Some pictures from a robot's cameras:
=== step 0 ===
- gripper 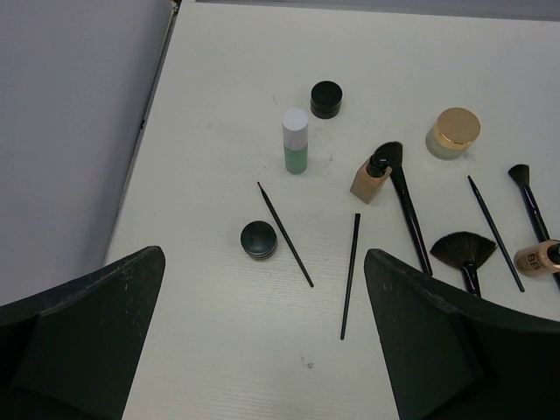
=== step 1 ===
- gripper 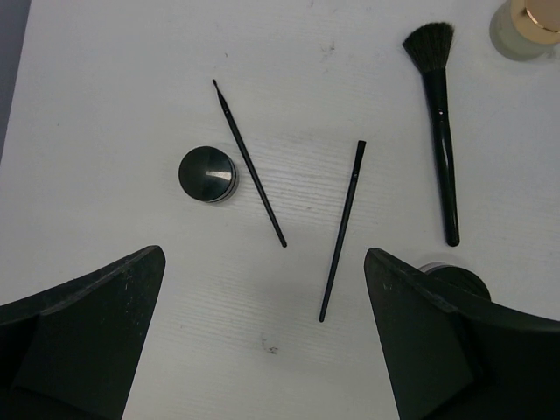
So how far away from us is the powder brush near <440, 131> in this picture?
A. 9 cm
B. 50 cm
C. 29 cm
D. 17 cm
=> C. 29 cm
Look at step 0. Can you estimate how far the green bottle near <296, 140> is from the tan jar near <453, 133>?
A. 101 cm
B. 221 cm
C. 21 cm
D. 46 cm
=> C. 21 cm
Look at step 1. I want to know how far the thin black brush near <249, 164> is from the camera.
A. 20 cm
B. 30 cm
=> B. 30 cm
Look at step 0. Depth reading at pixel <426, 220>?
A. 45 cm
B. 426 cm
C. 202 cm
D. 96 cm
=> A. 45 cm
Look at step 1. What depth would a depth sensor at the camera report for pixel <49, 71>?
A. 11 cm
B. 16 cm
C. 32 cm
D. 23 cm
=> C. 32 cm
